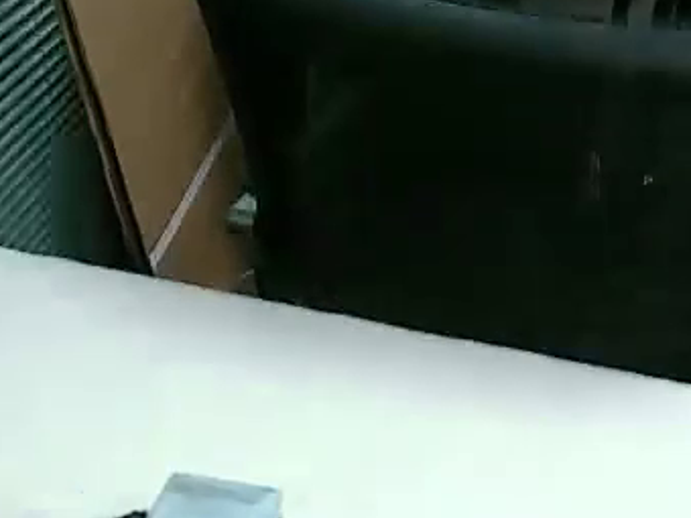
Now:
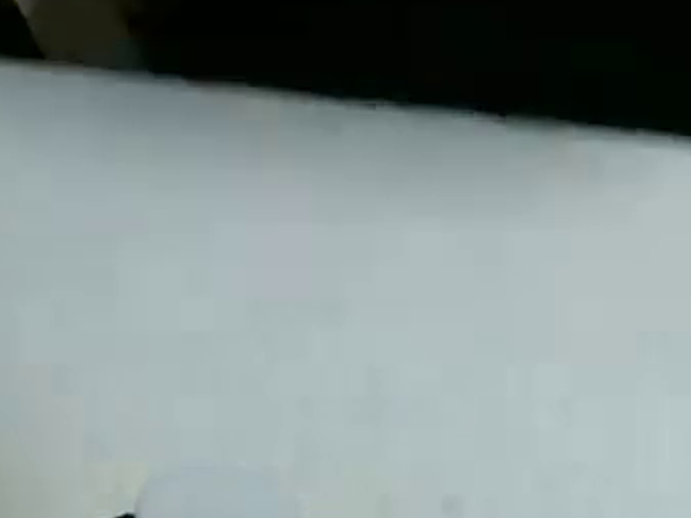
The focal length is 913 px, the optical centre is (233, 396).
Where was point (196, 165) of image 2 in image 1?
[302, 361]
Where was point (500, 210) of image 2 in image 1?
[555, 421]
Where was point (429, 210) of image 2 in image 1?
[494, 415]
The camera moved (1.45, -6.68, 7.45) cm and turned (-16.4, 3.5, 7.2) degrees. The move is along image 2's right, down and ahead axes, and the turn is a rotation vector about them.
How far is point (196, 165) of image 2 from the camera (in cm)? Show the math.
In image 1: (302, 361)
Lens distortion: small
Corrected for the turn = (302, 361) rotated by (16.4, -3.5, -7.2) degrees = (226, 84)
Parallax in y = 84 − 165 = -81 px
Pixels from centre = 84 − 396 = -312 px
Depth = (focal length × move down − pixels from centre × move ahead) ÷ parallax = (913 × (-6.68) − (-312) × 7.45) ÷ (-81) = (-6098.84 − (-2324.4)) ÷ (-81) = -3774.44 ÷ (-81) = 46.6 cm
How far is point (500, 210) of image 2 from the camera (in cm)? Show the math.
In image 1: (555, 421)
Lens distortion: small
Corrected for the turn = (555, 421) rotated by (16.4, -3.5, -7.2) degrees = (489, 118)
Parallax in y = 118 − 210 = -92 px
Pixels from centre = 118 − 396 = -278 px
Depth = (focal length × move down − pixels from centre × move ahead) ÷ parallax = (913 × (-6.68) − (-278) × 7.45) ÷ (-92) = (-6098.84 − (-2071.1)) ÷ (-92) = -4027.74 ÷ (-92) = 43.8 cm
